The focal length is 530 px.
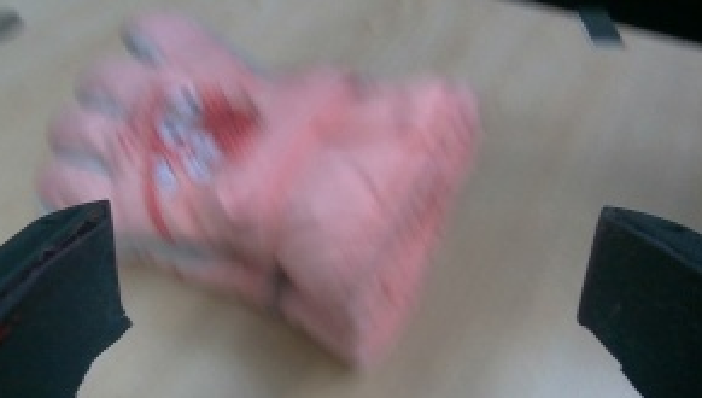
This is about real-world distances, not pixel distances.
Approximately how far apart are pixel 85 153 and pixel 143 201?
41 mm

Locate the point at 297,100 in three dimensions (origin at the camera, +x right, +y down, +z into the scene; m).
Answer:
(-0.022, -0.040, 0.215)

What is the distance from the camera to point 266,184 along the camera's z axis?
19.1 centimetres

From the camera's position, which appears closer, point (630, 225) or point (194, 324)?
point (630, 225)

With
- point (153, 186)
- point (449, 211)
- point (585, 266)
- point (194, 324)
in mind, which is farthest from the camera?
point (449, 211)

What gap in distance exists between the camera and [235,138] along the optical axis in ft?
0.67

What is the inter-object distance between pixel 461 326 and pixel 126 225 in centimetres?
15.4

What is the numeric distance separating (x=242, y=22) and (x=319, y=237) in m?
0.29

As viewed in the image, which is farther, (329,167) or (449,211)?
(449,211)

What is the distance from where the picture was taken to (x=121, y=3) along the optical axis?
0.43 meters

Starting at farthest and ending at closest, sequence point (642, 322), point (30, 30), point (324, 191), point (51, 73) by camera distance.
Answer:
point (30, 30), point (51, 73), point (324, 191), point (642, 322)

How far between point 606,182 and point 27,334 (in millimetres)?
304

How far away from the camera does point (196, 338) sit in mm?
228

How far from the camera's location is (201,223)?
20.0cm

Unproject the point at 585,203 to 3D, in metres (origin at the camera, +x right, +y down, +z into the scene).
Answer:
(0.124, 0.003, 0.293)

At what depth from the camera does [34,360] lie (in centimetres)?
6.5

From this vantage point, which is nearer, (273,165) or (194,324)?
(273,165)

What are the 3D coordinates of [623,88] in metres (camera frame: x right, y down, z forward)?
(0.180, -0.074, 0.367)

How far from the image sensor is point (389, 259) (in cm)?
19.8

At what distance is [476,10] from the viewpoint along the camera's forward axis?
43.3 cm

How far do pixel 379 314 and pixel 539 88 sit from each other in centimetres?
22.6

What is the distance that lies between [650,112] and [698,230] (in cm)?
9.9

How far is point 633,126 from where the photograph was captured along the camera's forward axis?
340 mm
